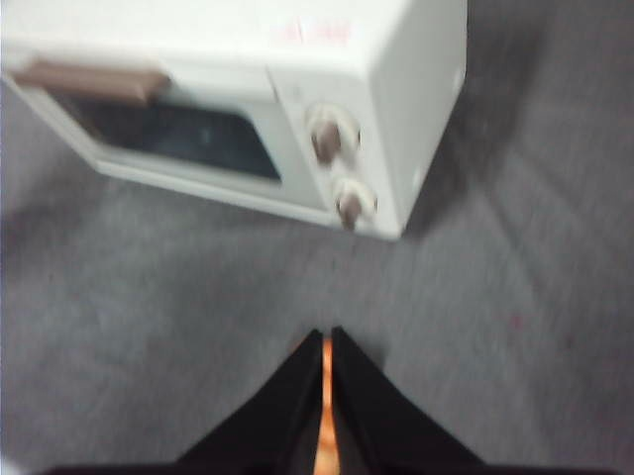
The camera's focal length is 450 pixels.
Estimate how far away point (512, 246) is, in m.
0.375
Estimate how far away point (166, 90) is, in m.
0.316
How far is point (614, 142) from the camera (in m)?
0.403
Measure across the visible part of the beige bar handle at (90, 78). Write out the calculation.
Physical size ≈ 2.1 cm
Edge pixels: (89, 97), (92, 68)
Size in pixels = √((92 − 89)² + (97 − 68)²) = 29 px
